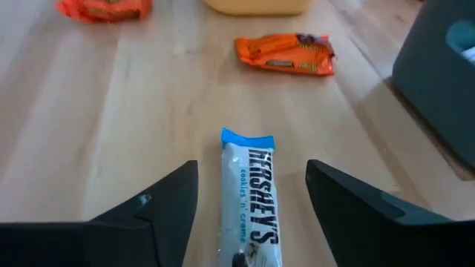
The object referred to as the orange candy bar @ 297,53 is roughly 7.9 cm long.
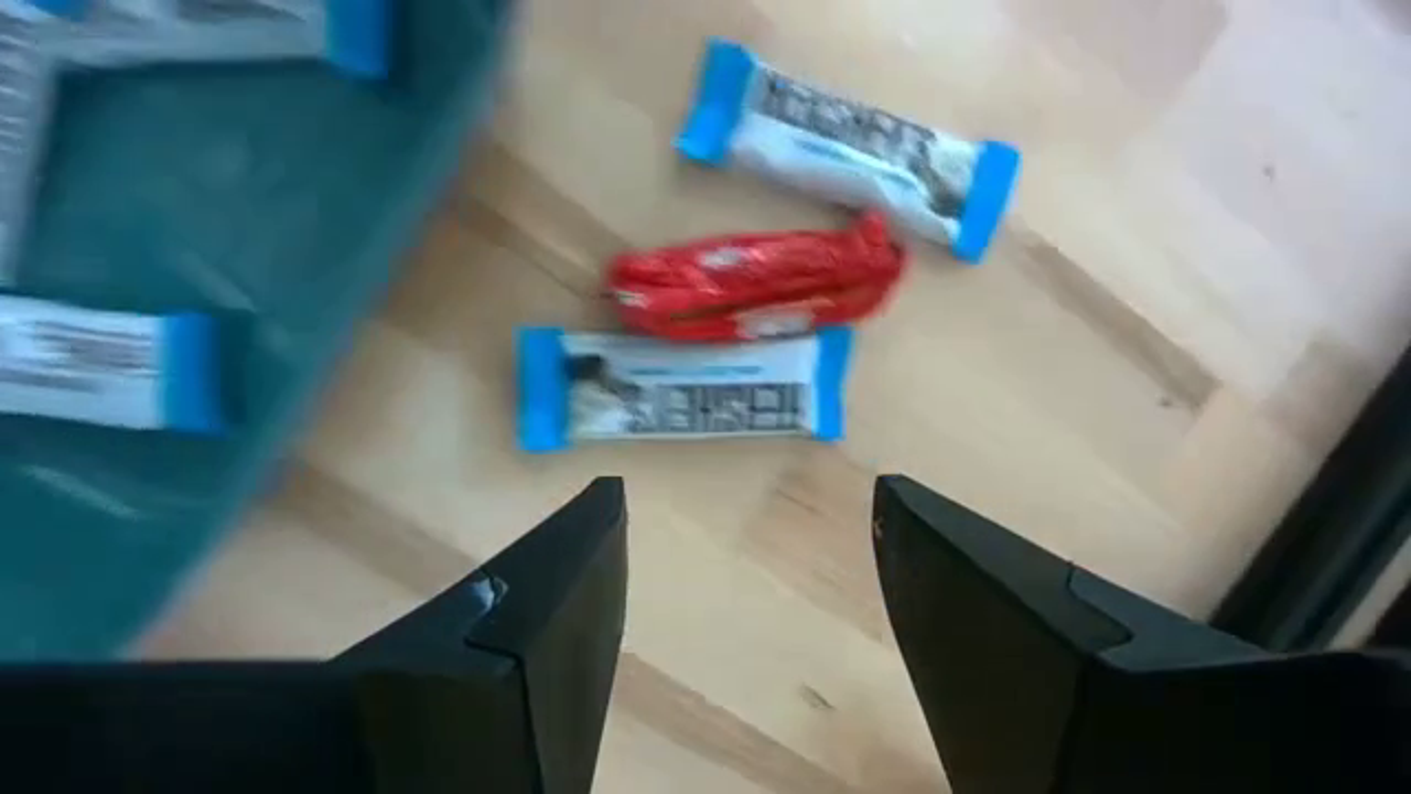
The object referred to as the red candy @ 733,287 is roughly 7.8 cm long.
